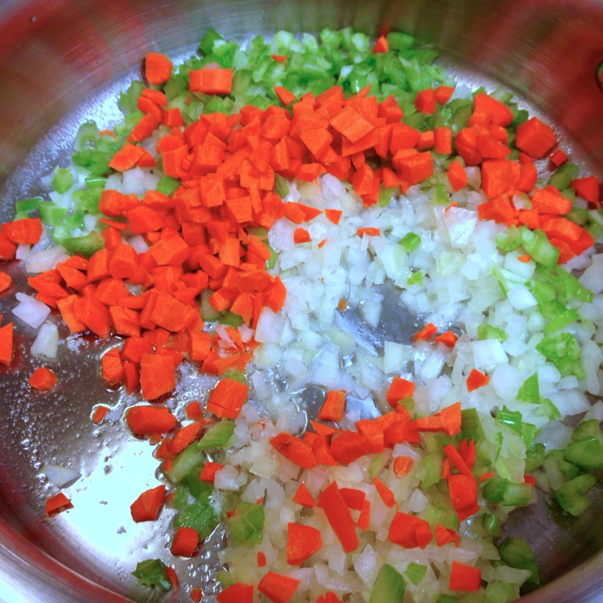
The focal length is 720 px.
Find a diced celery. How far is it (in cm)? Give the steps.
Pixel: (519, 556)
Endpoints: (504, 539), (539, 582)
Apparent size = √((539 - 504)² + (582 - 539)²) = 55 px
Real size ≈ 1.8 cm
Distance = focal length · real size / apparent size = 720 · 1.8 / 55 = 23.6 cm
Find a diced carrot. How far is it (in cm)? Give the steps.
Pixel: (339, 517)
Endpoints: (327, 486), (353, 550)
Apparent size = √((353 - 327)² + (550 - 486)²) = 69 px
Real size ≈ 2.2 cm
Distance = focal length · real size / apparent size = 720 · 2.2 / 69 = 23.0 cm
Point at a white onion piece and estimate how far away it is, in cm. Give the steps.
Pixel: (45, 259)
Endpoints: (25, 267), (65, 252)
Apparent size = √((65 - 25)² + (267 - 252)²) = 43 px
Real size ≈ 1.7 cm
Distance = focal length · real size / apparent size = 720 · 1.7 / 43 = 28.5 cm
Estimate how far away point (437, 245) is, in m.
0.289
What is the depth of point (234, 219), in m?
0.272
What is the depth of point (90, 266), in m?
0.275
